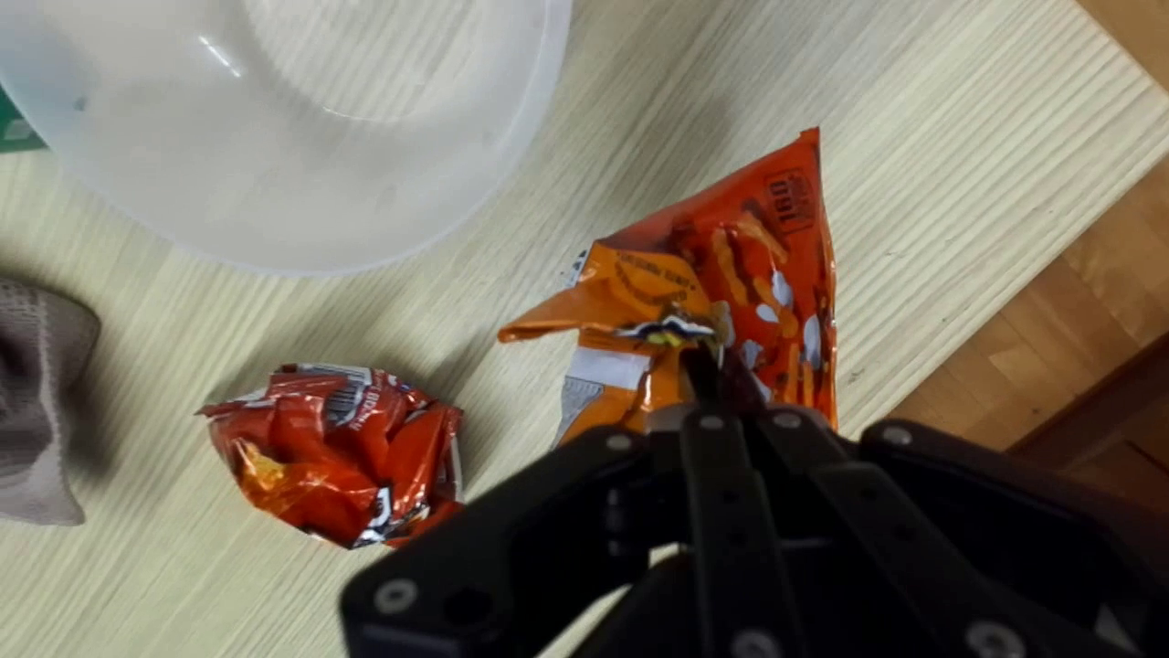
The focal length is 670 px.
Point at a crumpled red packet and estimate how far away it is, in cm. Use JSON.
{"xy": [333, 452], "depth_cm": 30.9}
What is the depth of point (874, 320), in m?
0.326
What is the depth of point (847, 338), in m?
0.330
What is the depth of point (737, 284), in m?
0.168
